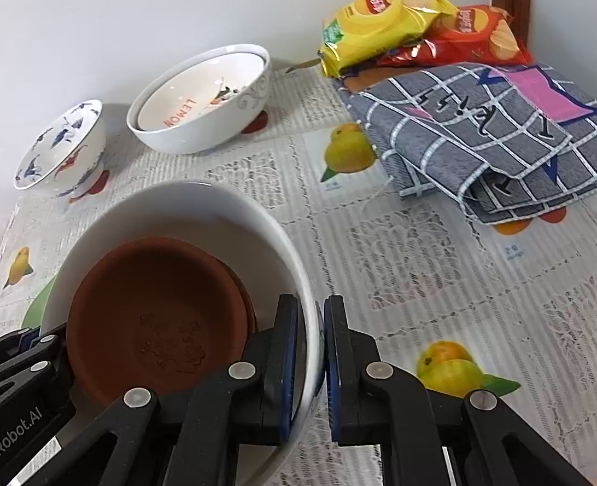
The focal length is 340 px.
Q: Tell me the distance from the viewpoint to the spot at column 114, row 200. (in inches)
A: around 15.1 in
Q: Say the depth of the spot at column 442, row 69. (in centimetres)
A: around 30.0 cm
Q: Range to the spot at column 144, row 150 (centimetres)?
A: around 43.6 cm
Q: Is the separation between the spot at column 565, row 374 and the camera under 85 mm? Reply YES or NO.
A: NO
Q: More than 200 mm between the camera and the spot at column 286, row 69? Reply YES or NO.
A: YES
